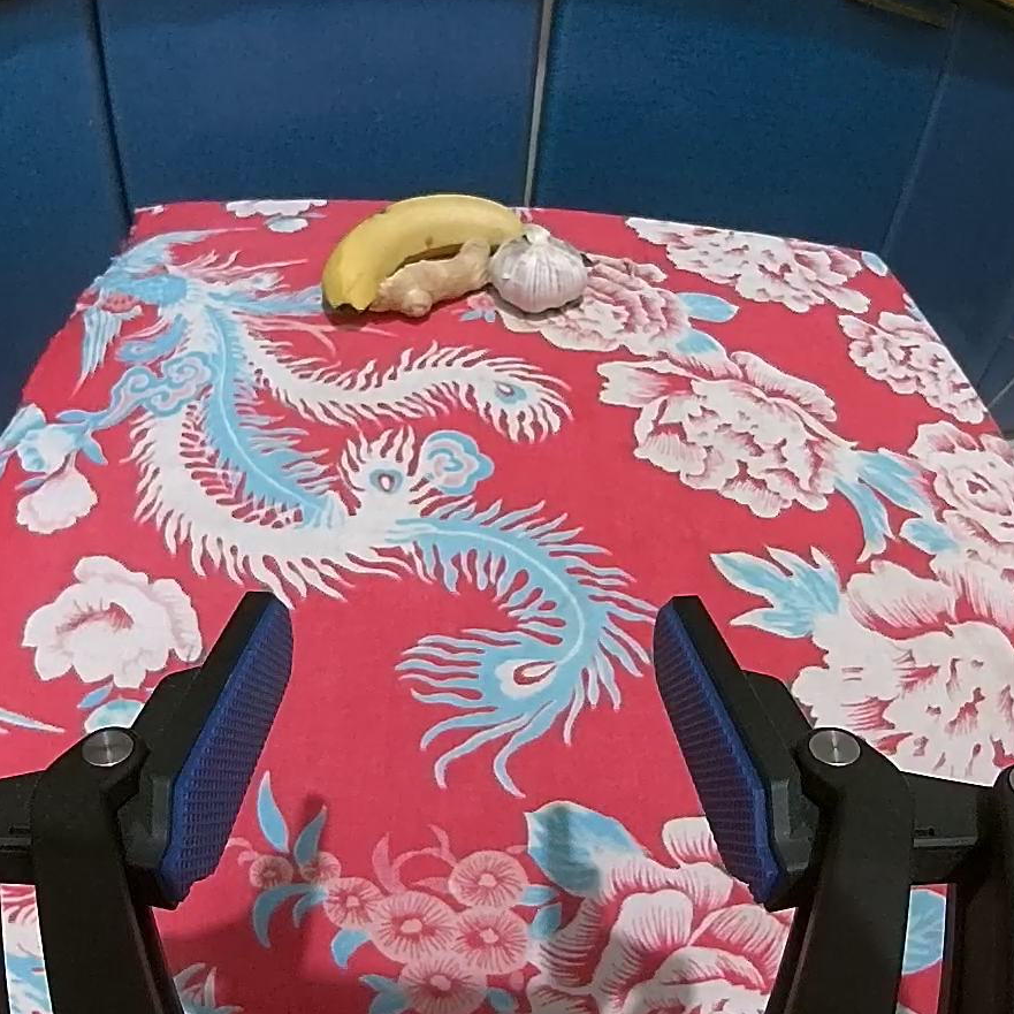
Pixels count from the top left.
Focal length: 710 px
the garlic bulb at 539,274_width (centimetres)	5.3
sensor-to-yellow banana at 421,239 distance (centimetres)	41.8
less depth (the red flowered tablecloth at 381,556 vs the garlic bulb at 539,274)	red flowered tablecloth
